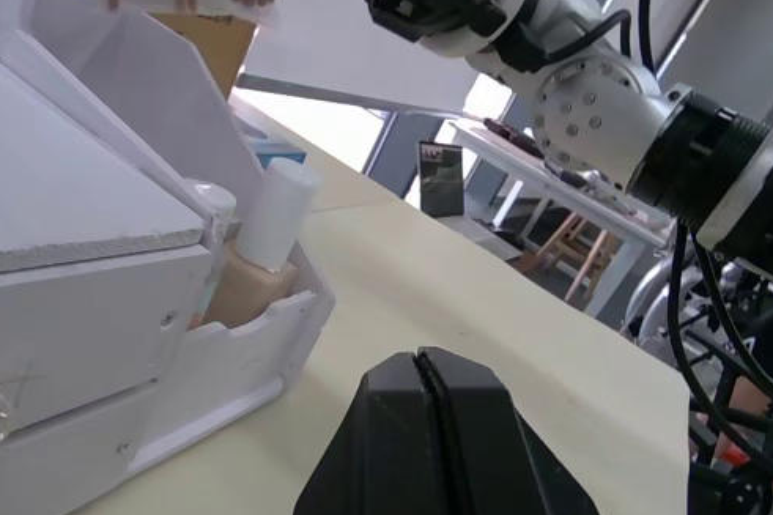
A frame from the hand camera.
Prompt: How wide does the hand have to open to take the white cap seen at x=276, y=216?
Response: I'd estimate 1.0 in.

Prompt: how long is the white cap seen at x=276, y=216
Response: I'd say 1.9 in.

